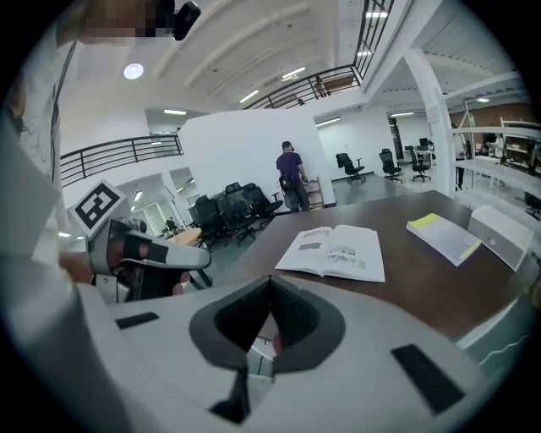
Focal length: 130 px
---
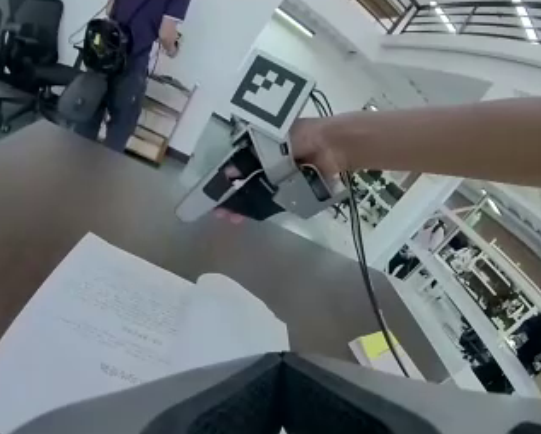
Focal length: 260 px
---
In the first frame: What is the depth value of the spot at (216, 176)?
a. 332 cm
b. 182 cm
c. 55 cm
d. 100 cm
a. 332 cm

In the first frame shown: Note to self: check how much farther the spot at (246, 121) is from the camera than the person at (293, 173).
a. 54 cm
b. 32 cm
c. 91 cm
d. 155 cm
a. 54 cm

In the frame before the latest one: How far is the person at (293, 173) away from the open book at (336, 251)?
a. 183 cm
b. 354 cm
a. 183 cm

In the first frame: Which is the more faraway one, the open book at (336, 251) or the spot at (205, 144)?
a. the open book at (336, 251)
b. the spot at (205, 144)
b. the spot at (205, 144)

